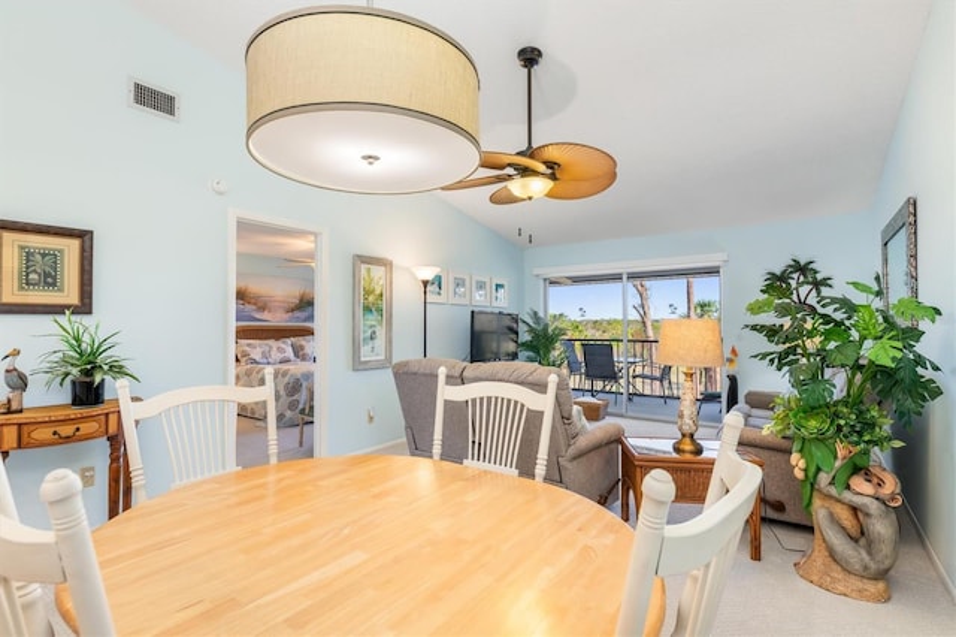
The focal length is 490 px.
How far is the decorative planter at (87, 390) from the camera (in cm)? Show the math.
Edge pixels: (70, 392), (104, 392)
Real span ≈ 18.5 cm
Apparent span = 104 - 70 = 34 px
Distance from the camera = focal length · real span / apparent span = 490 · 18.5 / 34 = 266.6 cm
